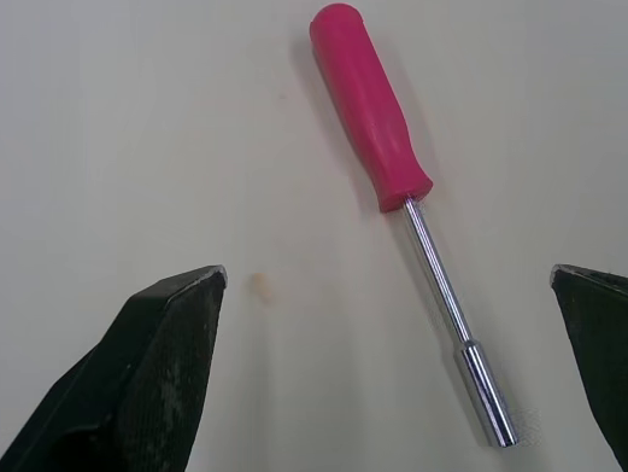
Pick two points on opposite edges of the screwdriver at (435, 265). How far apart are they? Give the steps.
Actual size ~ 16.8 cm
Endpoints: (325, 7), (512, 444)
Size in pixels = sqrt((512 - 325)**2 + (444 - 7)**2) = 475 px
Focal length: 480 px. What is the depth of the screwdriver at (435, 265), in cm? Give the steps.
Distance from the camera = focal length * actual size / size in pixels = 480 * 16.8 / 475 = 17.0 cm
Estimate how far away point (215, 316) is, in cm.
9.6
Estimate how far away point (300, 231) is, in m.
0.170
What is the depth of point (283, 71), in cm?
19.3
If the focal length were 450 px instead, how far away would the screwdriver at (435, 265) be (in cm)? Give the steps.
Distance from the camera = focal length * actual size / size in pixels = 450 * 16.8 / 475 = 15.9 cm
